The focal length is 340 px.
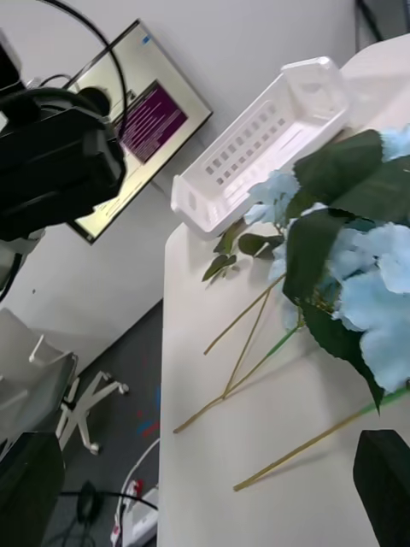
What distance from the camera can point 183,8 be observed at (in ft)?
6.01

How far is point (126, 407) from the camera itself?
81.78 inches

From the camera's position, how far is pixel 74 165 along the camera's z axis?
24.7 cm

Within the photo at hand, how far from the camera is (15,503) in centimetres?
7.8

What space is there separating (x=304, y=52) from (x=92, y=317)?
2379 millimetres

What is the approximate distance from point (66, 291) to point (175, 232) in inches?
73.83

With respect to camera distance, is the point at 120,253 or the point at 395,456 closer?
the point at 395,456

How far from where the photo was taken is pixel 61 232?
2372 millimetres

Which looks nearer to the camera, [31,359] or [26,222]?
[26,222]

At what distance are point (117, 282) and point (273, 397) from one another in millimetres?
2393

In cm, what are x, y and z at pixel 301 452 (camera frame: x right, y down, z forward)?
(8.3, 14.5, 27.2)

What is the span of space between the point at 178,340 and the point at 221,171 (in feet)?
1.60

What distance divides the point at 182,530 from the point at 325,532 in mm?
145

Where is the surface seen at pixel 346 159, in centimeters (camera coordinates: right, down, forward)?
(15.0, -11.9, 34.3)

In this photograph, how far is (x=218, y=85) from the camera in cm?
203.0

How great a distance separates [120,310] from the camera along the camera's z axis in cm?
273.8

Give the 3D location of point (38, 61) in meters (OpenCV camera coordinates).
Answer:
(-0.892, -1.174, 1.832)

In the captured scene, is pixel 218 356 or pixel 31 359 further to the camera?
pixel 31 359

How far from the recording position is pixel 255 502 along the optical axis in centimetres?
27.3

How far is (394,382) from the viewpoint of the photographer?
0.548 ft

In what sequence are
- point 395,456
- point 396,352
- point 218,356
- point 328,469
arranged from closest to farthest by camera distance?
1. point 395,456
2. point 396,352
3. point 328,469
4. point 218,356

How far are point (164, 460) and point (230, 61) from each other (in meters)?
2.19

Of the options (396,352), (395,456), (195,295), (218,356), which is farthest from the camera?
(195,295)
